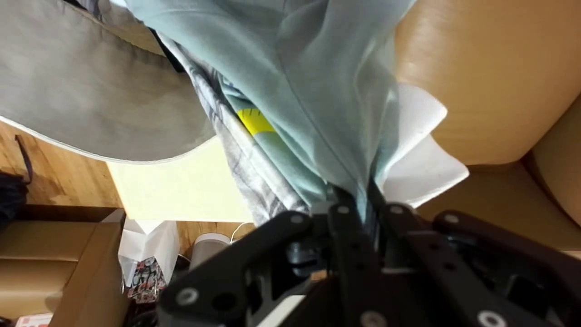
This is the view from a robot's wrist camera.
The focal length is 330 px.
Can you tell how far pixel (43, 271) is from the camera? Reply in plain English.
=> I'd say 1.429 m.
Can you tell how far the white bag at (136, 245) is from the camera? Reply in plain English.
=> I'd say 1.674 m.
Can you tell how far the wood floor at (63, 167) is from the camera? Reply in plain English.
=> I'd say 1.536 m.
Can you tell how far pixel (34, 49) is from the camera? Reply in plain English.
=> I'd say 0.377 m.
